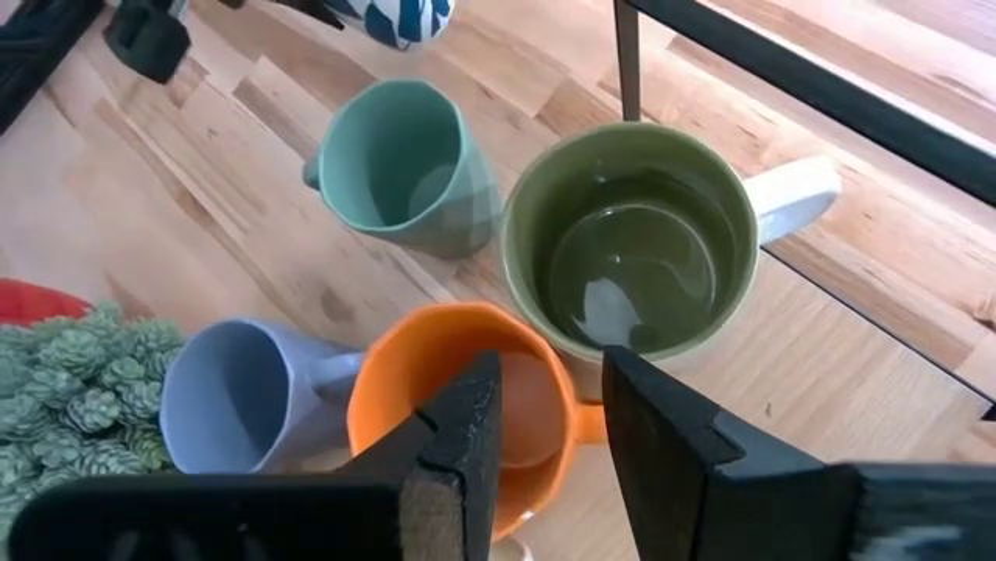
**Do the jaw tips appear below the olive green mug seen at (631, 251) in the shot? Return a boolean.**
true

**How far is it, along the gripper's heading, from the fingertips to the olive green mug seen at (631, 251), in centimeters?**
17.3 centimeters

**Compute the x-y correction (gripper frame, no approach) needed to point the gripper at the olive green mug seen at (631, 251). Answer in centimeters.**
right by 5.7 centimeters, down by 2.8 centimeters

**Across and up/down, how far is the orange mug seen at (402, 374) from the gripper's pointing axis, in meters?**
left by 0.057 meters, down by 0.060 meters

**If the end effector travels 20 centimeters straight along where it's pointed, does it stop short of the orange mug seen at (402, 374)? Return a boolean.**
false

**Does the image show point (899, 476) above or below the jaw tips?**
below

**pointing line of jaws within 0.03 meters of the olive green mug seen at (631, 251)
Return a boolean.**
false

